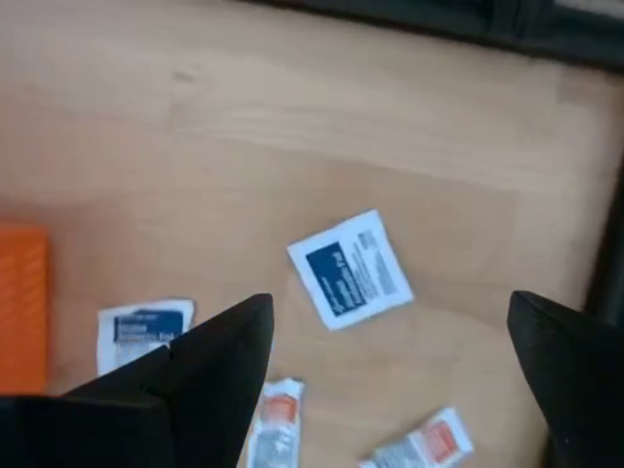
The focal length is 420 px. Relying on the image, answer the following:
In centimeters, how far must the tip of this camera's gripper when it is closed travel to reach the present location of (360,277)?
10.9

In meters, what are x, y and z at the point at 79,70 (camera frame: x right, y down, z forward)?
(-0.112, -0.079, 0.215)

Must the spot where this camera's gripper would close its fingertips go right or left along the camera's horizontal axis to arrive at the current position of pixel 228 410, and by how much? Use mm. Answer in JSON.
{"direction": "left", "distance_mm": 36}

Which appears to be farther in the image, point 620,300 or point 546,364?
point 620,300

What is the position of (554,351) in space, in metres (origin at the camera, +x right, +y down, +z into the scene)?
(0.049, 0.024, 0.081)

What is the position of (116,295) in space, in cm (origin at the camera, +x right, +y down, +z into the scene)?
(-10.2, 3.2, 23.1)

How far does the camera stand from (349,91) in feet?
0.667

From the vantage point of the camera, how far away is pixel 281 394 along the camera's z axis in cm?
22.9

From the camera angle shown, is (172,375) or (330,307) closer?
(172,375)

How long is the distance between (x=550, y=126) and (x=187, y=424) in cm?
20.6

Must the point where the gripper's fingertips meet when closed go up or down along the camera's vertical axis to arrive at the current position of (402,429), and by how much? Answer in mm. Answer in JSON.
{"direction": "down", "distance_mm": 89}

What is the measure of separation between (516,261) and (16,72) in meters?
0.266

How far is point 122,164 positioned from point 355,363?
0.516 feet

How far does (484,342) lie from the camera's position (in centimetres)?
21.6

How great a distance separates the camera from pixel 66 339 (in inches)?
9.33

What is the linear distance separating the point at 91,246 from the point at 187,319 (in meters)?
0.062

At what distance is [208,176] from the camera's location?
0.216 m

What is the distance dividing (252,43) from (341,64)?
0.142 feet

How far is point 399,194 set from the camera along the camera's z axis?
0.208 meters

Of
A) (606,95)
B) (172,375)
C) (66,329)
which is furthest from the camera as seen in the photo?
(66,329)

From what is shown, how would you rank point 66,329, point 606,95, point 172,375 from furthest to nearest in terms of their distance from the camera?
point 66,329 > point 606,95 > point 172,375

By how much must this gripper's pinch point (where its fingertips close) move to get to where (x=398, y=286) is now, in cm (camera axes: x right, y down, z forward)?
(2.5, 0.8, 10.7)

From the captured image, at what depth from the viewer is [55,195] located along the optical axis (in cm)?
22.5

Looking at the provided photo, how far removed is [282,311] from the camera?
0.733ft

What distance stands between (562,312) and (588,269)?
0.151 metres

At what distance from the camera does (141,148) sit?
217 millimetres

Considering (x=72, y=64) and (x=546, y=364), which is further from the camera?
(x=72, y=64)
